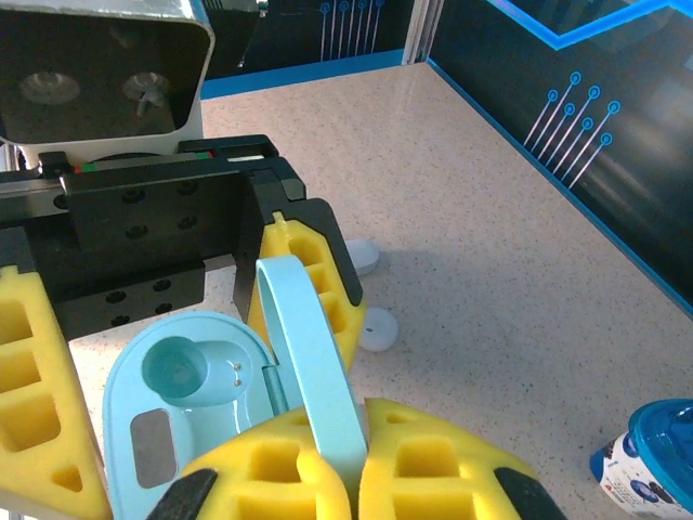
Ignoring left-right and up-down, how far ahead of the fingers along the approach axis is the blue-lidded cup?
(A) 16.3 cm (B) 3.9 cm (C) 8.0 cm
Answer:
(A) 16.3 cm
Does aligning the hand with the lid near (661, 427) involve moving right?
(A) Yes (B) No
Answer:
(A) Yes
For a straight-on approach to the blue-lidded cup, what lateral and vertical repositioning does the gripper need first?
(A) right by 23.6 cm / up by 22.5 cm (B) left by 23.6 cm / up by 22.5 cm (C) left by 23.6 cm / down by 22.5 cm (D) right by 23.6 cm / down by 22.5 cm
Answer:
(D) right by 23.6 cm / down by 22.5 cm
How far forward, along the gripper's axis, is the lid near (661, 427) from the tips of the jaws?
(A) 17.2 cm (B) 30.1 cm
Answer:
(A) 17.2 cm
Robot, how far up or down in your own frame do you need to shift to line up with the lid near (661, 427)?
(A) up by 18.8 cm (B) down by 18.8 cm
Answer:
(B) down by 18.8 cm
